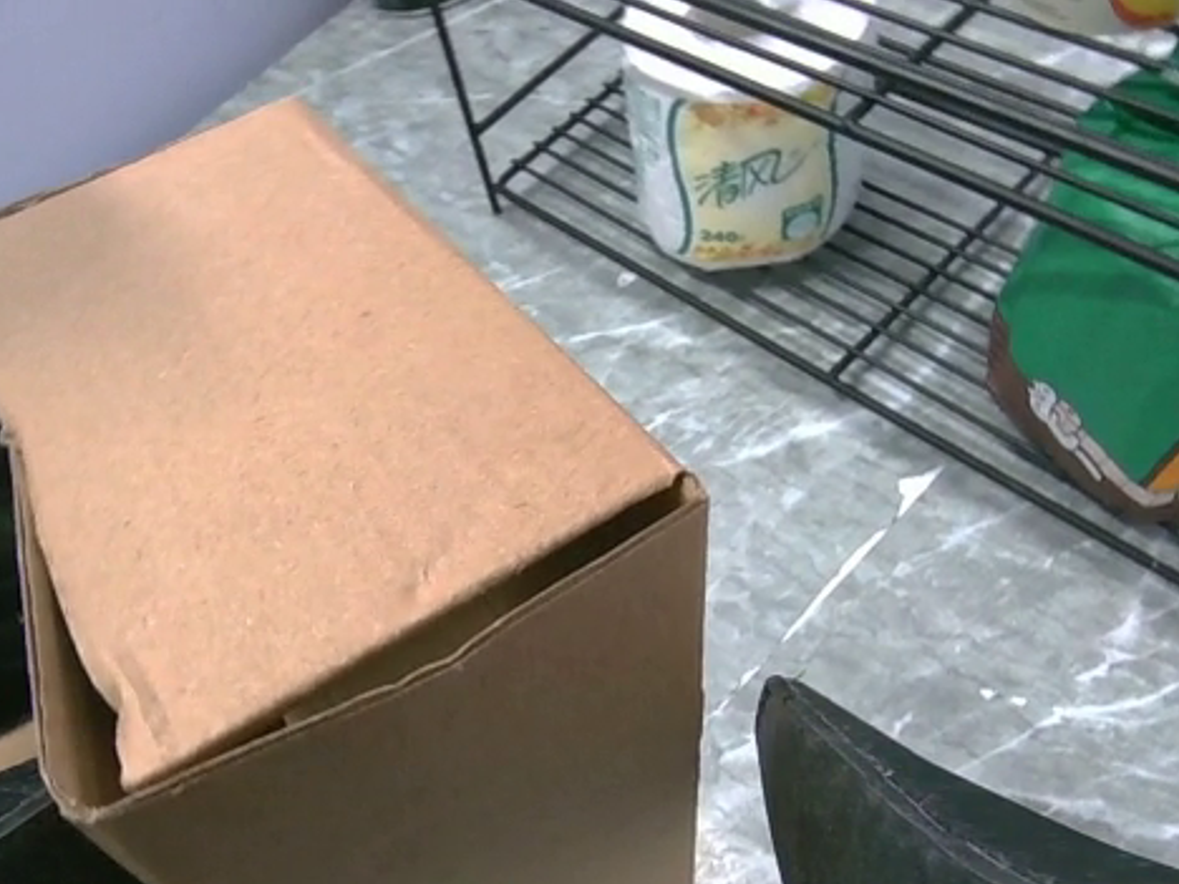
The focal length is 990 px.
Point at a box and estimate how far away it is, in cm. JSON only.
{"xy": [366, 570], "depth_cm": 9.5}
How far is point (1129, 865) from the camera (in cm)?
8.0
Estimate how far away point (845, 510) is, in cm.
40.3
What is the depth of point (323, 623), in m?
0.092
